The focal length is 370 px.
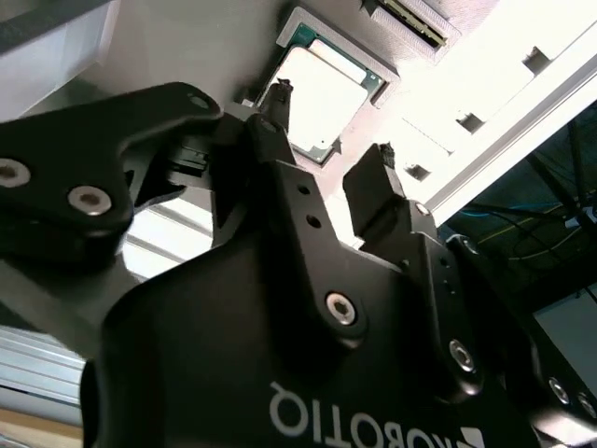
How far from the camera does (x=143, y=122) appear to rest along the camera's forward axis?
92 mm

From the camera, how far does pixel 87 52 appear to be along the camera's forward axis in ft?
0.55

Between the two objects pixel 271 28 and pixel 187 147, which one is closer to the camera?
pixel 187 147

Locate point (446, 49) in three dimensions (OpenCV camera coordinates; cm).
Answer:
(6.1, -7.1, 14.9)

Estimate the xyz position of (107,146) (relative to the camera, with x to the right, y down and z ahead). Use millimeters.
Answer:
(-41, -17, 80)

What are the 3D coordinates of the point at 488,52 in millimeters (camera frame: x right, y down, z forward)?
(94, -84, 180)

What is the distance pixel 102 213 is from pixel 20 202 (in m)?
0.01

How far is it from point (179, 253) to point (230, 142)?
0.660 ft

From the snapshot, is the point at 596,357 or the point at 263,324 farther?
the point at 596,357

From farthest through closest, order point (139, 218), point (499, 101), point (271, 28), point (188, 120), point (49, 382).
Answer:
point (49, 382)
point (139, 218)
point (499, 101)
point (271, 28)
point (188, 120)

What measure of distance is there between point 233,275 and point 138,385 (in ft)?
0.09

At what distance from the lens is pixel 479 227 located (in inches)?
54.73

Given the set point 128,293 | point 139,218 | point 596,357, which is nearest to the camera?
point 128,293

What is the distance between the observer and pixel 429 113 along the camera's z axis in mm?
202

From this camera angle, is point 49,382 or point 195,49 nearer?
point 195,49

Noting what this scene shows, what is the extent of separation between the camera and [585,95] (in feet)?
0.62

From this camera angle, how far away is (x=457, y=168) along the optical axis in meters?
0.22

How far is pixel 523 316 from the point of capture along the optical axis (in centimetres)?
10.4

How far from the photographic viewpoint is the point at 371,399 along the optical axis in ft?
0.22

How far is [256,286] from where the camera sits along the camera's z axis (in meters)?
0.07

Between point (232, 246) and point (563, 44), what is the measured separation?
194 millimetres

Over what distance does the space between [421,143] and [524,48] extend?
0.216 feet

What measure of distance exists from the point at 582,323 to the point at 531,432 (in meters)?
1.41
